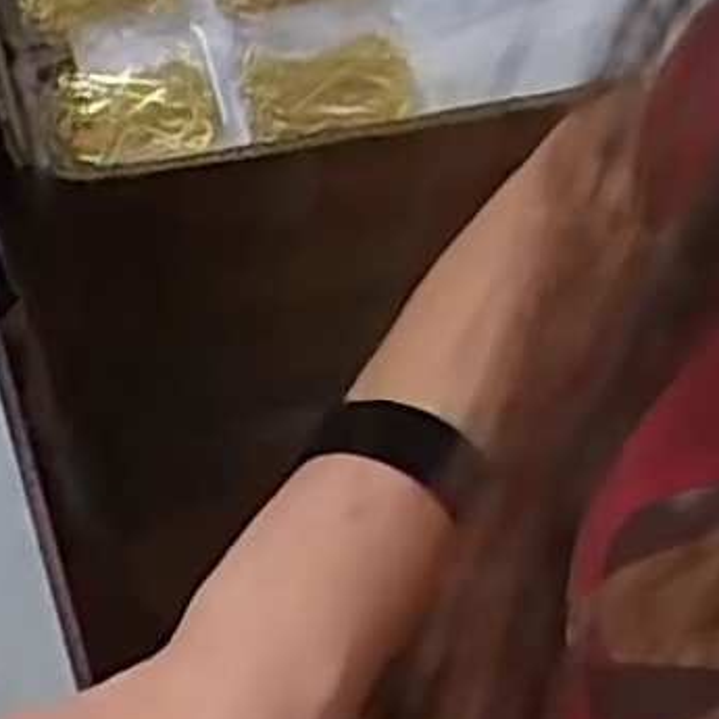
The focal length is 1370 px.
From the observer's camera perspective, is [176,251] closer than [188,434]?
Yes

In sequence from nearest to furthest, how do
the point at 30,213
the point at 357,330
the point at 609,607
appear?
1. the point at 609,607
2. the point at 30,213
3. the point at 357,330

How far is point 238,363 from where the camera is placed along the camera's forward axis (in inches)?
28.74

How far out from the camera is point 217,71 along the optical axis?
0.600 metres

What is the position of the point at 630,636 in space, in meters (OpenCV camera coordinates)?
(0.063, 0.064, 0.319)

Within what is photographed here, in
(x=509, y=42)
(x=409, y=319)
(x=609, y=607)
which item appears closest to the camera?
(x=609, y=607)

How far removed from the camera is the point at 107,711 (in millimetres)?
333

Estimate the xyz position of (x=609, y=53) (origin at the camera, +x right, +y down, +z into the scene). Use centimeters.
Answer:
(11.1, -13.6, 62.0)

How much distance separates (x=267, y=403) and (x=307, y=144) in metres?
0.249

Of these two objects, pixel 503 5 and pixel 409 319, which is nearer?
pixel 409 319

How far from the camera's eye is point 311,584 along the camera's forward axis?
0.351 m

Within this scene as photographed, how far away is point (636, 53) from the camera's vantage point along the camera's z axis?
2.032 feet

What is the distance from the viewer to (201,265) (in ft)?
2.089

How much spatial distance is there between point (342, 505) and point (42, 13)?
1.094ft

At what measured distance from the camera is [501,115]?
0.573 m

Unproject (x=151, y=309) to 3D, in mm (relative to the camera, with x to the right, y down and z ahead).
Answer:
(-102, -25, 667)

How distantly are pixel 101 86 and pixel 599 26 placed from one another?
0.224 meters

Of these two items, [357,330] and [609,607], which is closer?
[609,607]

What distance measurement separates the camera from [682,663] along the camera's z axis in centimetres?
30.8

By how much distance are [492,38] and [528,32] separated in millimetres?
17

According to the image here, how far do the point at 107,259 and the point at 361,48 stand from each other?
0.147 m

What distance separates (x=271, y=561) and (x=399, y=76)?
0.303m

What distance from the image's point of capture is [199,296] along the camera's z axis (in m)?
0.664
